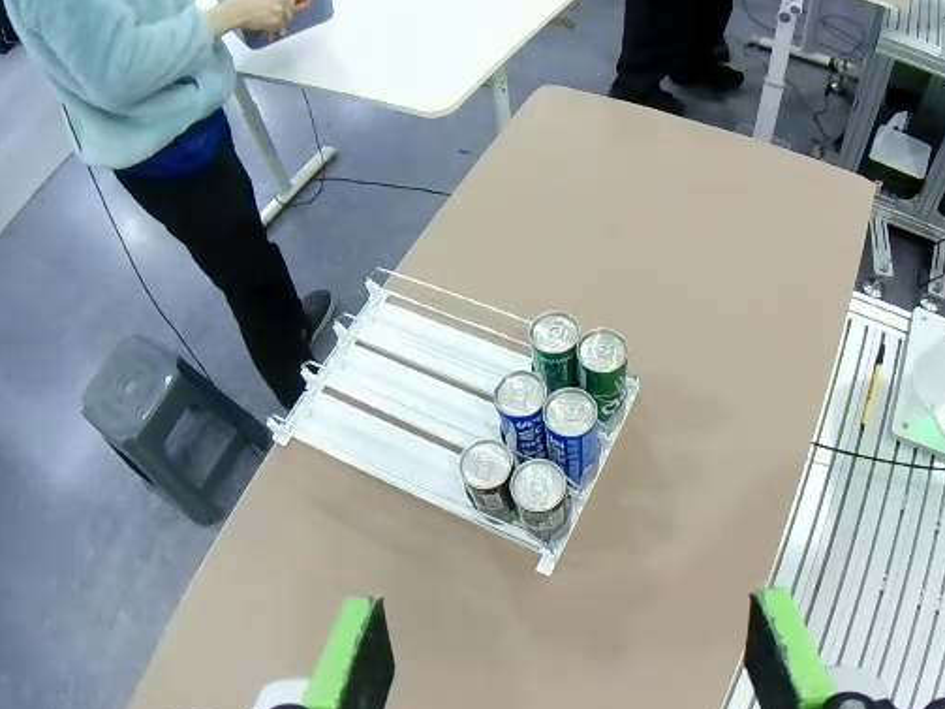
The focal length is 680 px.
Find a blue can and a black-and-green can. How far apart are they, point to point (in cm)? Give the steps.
Blue can: at (573, 435), depth ~ 62.5 cm
Black-and-green can: at (602, 346), depth ~ 66.9 cm
Gap in the image plane ~ 8.9 cm
Depth gap = 66.9 - 62.5 = 4.4 cm
Straight-line distance = sqrt(gap in the image plane**2 + depth gap**2) = sqrt(8.9**2 + 4.4**2) = 9.9 cm
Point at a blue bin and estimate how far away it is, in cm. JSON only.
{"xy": [318, 4], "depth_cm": 120.3}
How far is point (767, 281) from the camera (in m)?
0.883
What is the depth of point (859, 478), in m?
0.888
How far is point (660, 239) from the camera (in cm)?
91.8
